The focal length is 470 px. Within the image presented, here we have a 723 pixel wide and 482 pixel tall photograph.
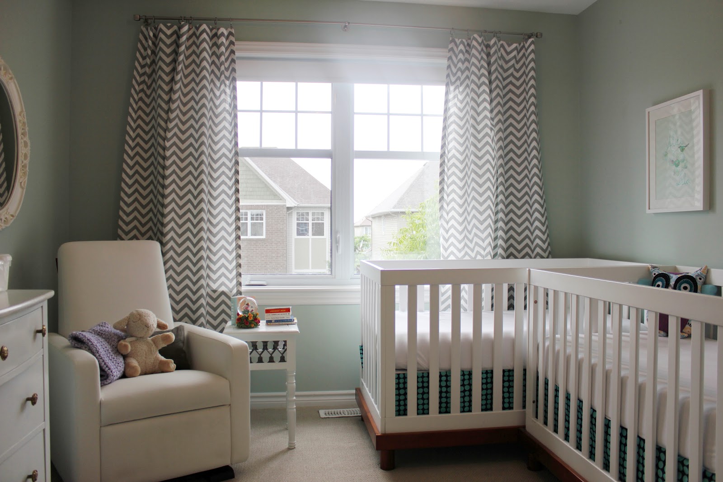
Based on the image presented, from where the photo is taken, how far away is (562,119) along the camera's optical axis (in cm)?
301

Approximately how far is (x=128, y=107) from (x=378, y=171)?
1.49m

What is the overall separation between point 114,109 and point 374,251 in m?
1.72

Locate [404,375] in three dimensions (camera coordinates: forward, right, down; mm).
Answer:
(1978, 182, 566)

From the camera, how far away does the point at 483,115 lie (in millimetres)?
2809

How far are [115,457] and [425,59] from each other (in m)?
2.56

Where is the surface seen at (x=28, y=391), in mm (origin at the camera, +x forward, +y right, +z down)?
(1371, -972, 440)

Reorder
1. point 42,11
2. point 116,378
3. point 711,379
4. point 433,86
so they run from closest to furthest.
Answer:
point 711,379
point 116,378
point 42,11
point 433,86

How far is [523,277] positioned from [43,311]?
181 cm

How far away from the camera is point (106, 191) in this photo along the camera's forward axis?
2.67 metres

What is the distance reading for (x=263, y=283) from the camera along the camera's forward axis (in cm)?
282

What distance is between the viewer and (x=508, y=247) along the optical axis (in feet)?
9.27

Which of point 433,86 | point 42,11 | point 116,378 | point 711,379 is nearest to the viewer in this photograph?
point 711,379

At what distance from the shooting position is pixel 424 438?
1.97 m

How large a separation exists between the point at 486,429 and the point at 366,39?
2232mm

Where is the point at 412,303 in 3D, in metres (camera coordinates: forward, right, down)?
(1.92, 0.21, 0.25)

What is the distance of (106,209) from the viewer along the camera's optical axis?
2670 mm

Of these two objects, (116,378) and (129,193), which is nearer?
(116,378)

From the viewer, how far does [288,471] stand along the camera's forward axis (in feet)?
6.52

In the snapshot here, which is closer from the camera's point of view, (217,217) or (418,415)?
(418,415)

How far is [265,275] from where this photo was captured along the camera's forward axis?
287cm

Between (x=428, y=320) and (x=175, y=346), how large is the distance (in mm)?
1185

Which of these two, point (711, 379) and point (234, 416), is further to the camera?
point (234, 416)
